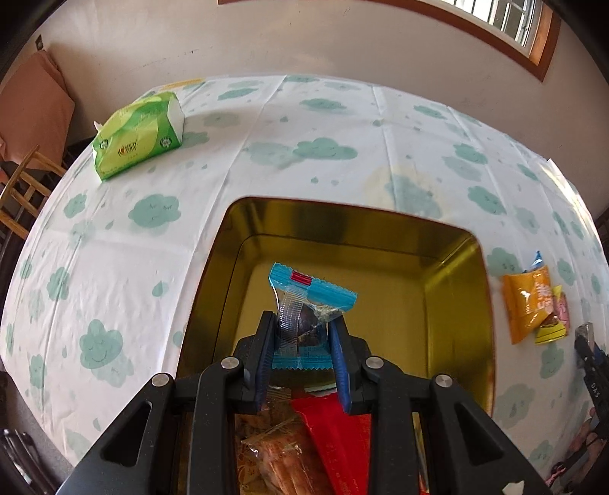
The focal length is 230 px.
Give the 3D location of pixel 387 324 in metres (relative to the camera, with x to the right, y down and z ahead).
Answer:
(0.061, 0.048, 0.156)

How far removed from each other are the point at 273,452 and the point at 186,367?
0.208 feet

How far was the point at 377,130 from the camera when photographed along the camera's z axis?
0.265 m

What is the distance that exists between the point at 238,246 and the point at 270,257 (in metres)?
0.026

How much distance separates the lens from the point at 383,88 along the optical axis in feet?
1.132

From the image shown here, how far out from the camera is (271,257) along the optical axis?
0.178 metres

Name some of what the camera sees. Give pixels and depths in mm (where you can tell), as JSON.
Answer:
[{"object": "orange packet", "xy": [527, 301]}, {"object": "cloud-print tablecloth", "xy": [305, 126], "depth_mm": 263}, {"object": "blue-edged candy", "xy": [305, 305], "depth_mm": 109}, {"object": "green tissue pack", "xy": [139, 133], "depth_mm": 206}, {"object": "red packet", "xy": [339, 434], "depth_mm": 98}, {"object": "open gold tin", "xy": [453, 289], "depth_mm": 156}]

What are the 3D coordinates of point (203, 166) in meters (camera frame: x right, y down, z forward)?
(-0.110, -0.102, 0.228)

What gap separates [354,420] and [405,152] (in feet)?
0.916

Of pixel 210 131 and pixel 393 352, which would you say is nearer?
pixel 393 352

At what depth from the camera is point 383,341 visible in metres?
0.151

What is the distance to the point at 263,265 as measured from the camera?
0.575 ft

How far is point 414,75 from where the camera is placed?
0.715m

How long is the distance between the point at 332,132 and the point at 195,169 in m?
0.169

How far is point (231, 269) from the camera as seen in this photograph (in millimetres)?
162

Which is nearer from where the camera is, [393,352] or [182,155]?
[393,352]

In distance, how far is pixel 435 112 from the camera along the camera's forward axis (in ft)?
1.037

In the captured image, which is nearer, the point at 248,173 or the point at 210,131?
the point at 248,173
